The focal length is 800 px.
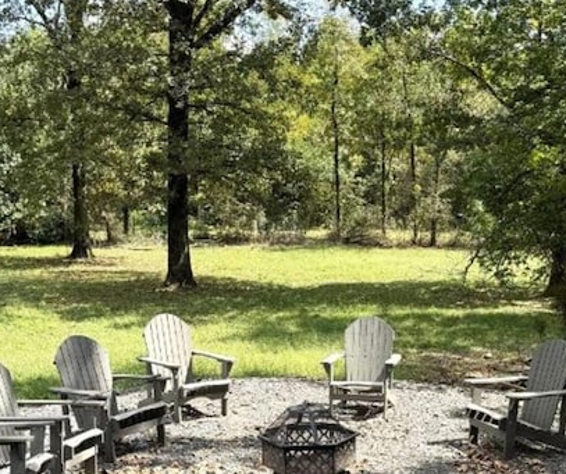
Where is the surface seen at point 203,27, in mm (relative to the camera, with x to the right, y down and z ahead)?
(-1753, -4679, 18110)

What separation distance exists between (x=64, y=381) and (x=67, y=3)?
39.5 ft

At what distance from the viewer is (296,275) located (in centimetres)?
1965

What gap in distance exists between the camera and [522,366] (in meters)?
8.86

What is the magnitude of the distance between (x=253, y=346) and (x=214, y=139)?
7.57m

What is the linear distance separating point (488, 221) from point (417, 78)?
20844 mm

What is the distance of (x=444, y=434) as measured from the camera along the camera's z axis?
6.28 metres

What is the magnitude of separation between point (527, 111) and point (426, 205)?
71.2 feet

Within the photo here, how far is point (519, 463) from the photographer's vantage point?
5.44 meters

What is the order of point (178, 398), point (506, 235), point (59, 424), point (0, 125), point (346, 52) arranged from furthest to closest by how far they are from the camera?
point (346, 52)
point (0, 125)
point (506, 235)
point (178, 398)
point (59, 424)

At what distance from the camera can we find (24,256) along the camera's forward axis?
83.3 feet

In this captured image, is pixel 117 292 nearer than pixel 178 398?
No

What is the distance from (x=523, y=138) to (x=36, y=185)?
13295 mm

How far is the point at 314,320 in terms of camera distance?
12.5m

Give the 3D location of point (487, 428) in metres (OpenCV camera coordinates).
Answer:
(1.48, 1.39, 5.70)

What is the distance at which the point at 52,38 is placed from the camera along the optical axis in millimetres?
16432

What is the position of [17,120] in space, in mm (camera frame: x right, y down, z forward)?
(-6376, -2808, 19841)

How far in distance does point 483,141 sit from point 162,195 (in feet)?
35.1

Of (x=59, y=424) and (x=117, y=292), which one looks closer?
(x=59, y=424)

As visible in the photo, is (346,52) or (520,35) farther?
(346,52)

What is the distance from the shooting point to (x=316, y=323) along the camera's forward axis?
39.9 ft

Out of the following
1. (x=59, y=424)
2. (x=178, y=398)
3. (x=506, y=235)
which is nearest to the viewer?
(x=59, y=424)

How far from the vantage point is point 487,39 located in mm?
10483
